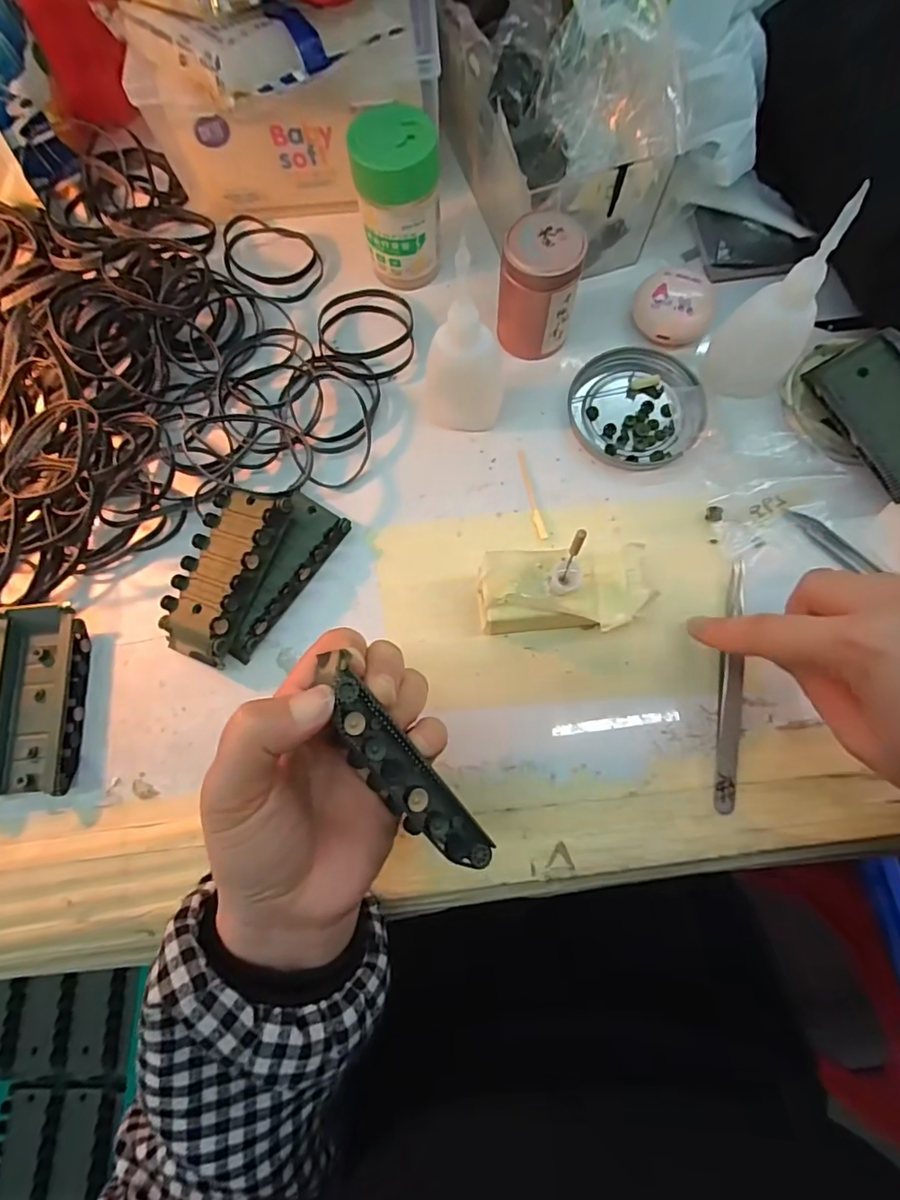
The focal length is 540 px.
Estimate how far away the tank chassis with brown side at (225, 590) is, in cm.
29.5
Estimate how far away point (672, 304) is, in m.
0.321
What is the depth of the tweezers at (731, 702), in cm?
27.8
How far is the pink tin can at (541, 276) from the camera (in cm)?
31.4
